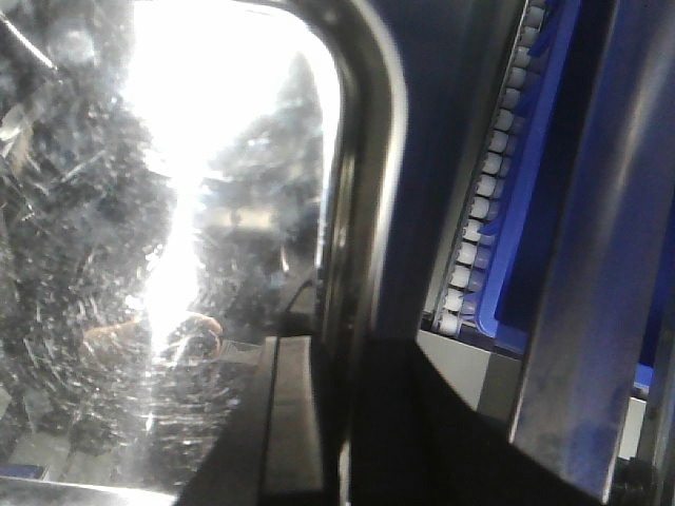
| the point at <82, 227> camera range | 14 centimeters |
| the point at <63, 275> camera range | 14 centimeters |
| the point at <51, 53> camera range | 13 centimeters |
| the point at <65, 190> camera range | 13 centimeters |
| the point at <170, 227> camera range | 13 centimeters |
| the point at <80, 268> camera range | 14 centimeters |
